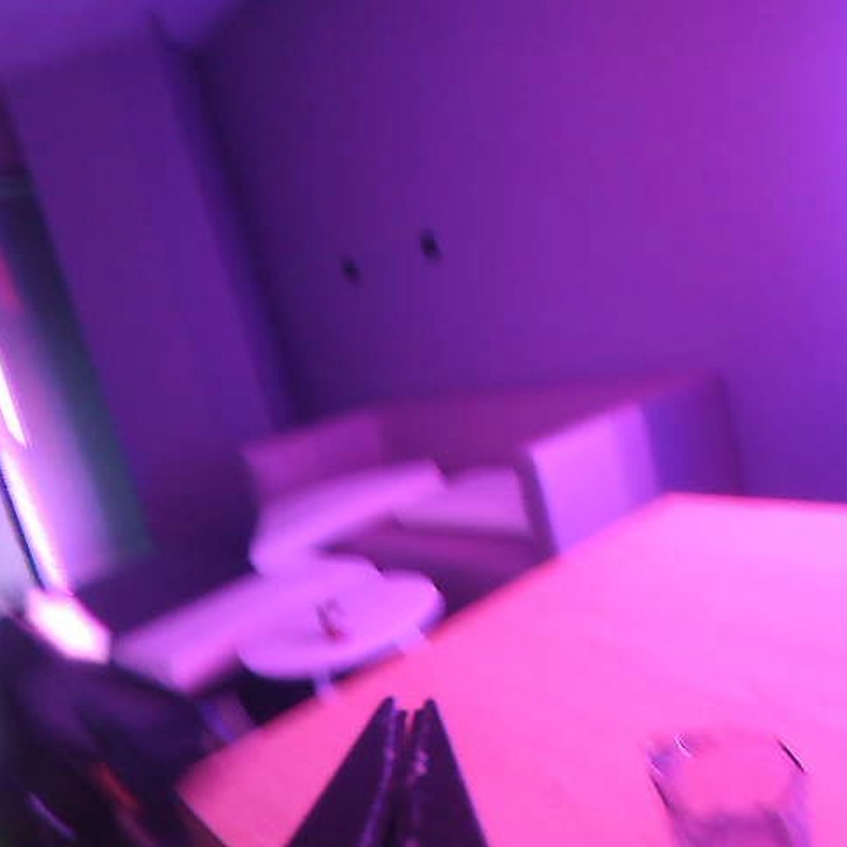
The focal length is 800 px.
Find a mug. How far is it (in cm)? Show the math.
Pixel: (729, 787)
Endpoints: (655, 787), (805, 787)
Apparent size = 805 - 655 = 150 px
Actual size ≈ 8.2 cm
Distance from the camera = focal length * actual size / apparent size = 800 * 8.2 / 150 = 43.7 cm
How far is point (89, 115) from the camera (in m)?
3.211
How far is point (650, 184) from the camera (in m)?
2.134
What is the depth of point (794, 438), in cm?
204.2
